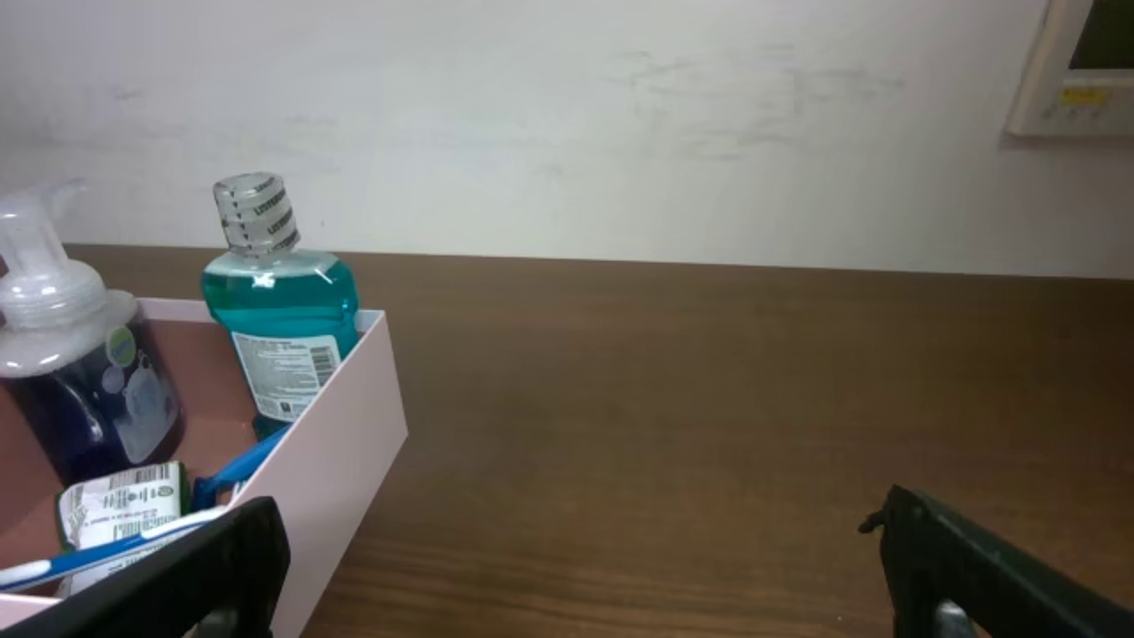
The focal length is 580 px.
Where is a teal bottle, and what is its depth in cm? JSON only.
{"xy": [280, 295], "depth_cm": 28.1}
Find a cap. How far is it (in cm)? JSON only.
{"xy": [254, 206], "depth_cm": 26.7}
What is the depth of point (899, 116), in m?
0.521
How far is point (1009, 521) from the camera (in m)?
0.307
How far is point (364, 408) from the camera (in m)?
0.303
